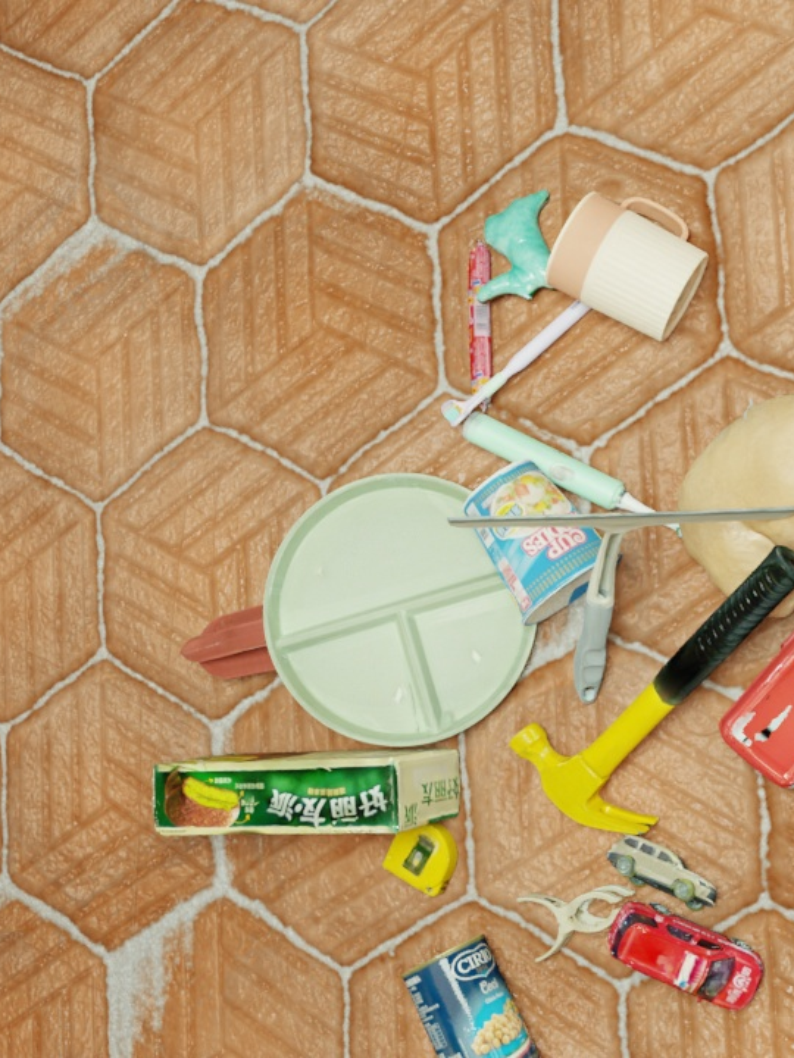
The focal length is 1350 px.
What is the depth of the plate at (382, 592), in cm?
113.4
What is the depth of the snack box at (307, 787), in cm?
114.4
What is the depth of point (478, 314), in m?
1.159
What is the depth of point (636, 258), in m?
1.045
